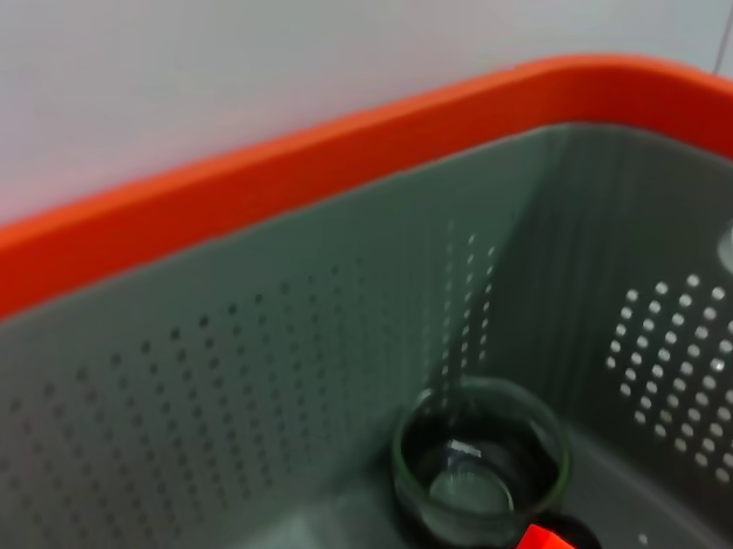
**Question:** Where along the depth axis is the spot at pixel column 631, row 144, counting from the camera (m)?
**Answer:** 0.260 meters.

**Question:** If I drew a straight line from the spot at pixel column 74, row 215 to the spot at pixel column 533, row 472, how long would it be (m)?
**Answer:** 0.221 meters.

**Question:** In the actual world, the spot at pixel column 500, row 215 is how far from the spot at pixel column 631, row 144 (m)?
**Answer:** 0.053 meters.

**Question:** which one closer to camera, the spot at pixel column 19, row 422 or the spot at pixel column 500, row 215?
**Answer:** The spot at pixel column 19, row 422.

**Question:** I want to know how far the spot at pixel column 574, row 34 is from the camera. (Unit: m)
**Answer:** 0.312 meters.

